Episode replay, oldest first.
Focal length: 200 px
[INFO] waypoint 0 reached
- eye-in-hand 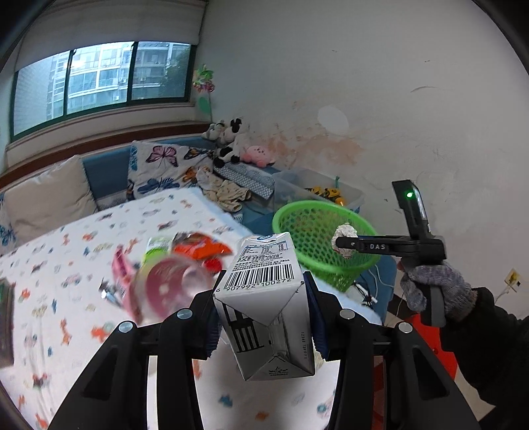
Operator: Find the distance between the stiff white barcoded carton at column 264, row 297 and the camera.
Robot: Approx. 8.7 centimeters.
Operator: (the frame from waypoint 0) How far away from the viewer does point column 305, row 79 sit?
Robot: Approx. 97.8 centimeters.
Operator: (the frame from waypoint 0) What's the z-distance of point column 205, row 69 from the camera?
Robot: Approx. 113.7 centimeters.
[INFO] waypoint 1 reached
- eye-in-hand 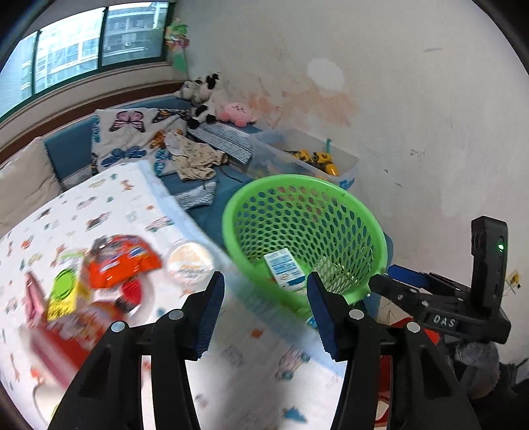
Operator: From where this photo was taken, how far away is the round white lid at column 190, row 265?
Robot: Approx. 23.2 centimeters.
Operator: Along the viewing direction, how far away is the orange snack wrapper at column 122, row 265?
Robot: Approx. 20.1 centimeters.
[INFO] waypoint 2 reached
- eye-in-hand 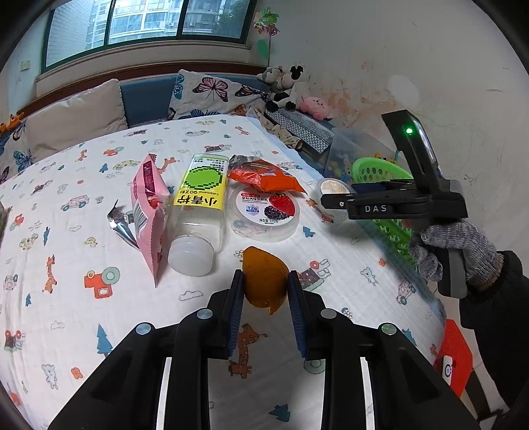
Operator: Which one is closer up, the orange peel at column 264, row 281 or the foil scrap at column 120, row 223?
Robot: The orange peel.
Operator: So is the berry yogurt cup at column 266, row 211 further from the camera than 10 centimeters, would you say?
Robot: Yes.
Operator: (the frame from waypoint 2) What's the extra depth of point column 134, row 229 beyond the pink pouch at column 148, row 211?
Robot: Approx. 5.6 centimeters.
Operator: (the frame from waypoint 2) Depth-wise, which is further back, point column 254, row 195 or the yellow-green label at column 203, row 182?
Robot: Point column 254, row 195.
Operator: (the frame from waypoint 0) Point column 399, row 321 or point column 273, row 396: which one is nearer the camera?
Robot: Point column 273, row 396.
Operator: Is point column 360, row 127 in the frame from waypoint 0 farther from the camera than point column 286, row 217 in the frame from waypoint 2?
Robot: Yes.
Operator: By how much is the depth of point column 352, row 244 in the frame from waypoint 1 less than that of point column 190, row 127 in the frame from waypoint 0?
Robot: 112.8 centimeters.
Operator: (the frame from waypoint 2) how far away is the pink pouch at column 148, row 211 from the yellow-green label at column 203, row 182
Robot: Approx. 7.9 centimeters.
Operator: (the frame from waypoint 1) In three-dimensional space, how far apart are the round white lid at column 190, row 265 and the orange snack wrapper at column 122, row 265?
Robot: Approx. 8.8 centimeters.
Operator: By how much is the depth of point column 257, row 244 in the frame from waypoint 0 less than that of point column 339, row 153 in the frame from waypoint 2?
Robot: 70.2 centimeters.
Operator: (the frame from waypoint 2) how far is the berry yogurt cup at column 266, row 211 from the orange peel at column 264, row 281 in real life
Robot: Approx. 13.2 centimeters.
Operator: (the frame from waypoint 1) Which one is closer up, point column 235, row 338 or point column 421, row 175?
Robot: Point column 235, row 338.
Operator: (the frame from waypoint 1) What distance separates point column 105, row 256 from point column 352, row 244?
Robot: Approx. 41.9 centimeters.
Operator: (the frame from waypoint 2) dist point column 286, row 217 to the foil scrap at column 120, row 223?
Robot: Approx. 20.0 centimeters.
